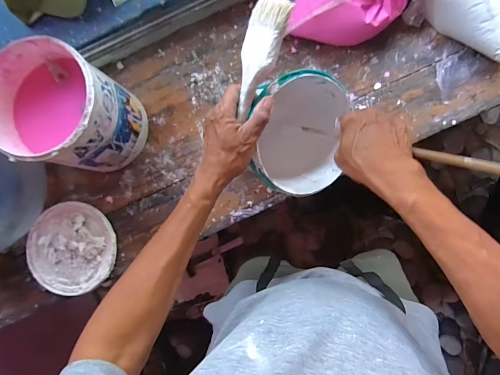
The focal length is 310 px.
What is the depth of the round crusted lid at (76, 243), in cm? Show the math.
Endpoints: (71, 201), (71, 296)
Actual size ≈ 19.1 cm
Size in the image = 296 - 201 = 95 px
Depth = focal length * actual size / size in the image = 310 * 19.1 / 95 = 62.3 cm
